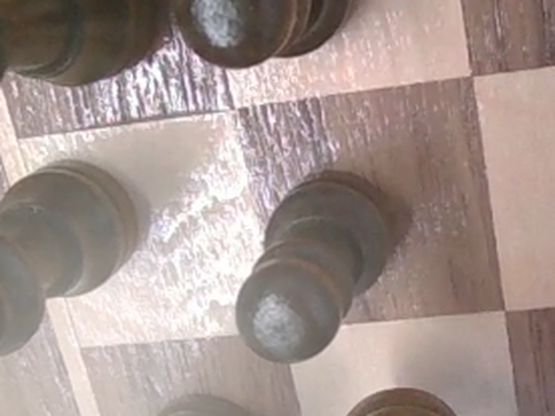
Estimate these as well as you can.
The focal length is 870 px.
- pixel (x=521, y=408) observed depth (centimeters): 11.2
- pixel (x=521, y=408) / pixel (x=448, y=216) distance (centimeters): 2.9
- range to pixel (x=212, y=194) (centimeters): 11.4
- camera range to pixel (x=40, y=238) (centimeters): 10.4
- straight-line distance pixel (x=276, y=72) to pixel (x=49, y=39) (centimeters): 2.7
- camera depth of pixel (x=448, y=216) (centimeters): 10.6
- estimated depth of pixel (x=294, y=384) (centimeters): 12.0
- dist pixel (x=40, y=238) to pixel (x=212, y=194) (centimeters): 2.2
